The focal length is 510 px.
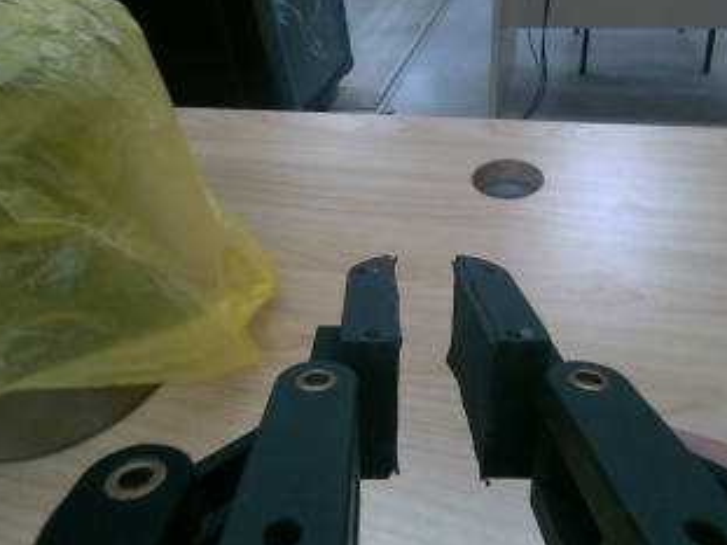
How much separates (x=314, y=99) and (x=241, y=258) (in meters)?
1.60

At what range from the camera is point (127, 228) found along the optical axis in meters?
0.21

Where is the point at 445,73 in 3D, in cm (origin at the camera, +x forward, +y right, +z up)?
(201.2, 32.9, 79.5)

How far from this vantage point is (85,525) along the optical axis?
50 millimetres

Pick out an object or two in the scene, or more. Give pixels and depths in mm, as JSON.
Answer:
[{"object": "yellow bag", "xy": [40, 223], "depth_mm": 184}]

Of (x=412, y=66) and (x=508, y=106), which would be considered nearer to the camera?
(x=508, y=106)

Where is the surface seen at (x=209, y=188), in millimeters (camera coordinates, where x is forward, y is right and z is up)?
(402, -120, 66)

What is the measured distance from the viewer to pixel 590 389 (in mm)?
67

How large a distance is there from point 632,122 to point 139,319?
1776 mm

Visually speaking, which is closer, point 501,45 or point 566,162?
point 566,162

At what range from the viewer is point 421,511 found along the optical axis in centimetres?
20.4

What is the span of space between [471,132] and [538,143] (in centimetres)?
5.6

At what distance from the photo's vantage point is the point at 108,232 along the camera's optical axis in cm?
20.3

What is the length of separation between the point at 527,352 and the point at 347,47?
2.04 metres

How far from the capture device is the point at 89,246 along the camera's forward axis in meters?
0.20

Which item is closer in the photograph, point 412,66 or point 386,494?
point 386,494

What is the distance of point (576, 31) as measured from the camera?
7.063 feet

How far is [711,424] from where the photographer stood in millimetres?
211
